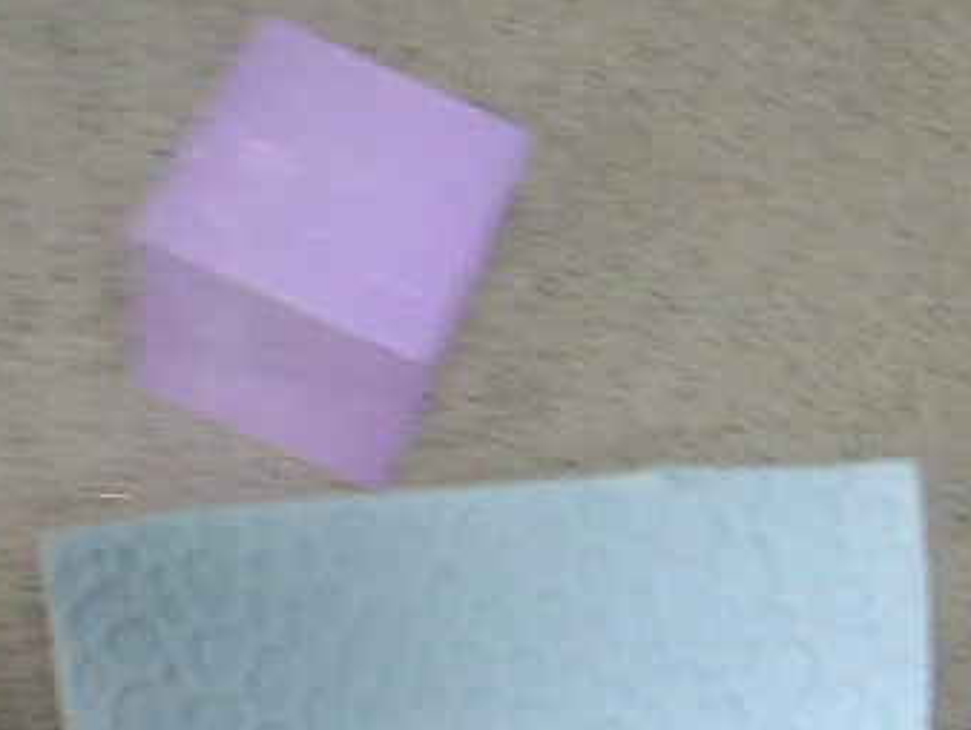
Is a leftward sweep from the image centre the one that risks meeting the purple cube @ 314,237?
yes

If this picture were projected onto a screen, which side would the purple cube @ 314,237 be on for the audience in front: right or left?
left

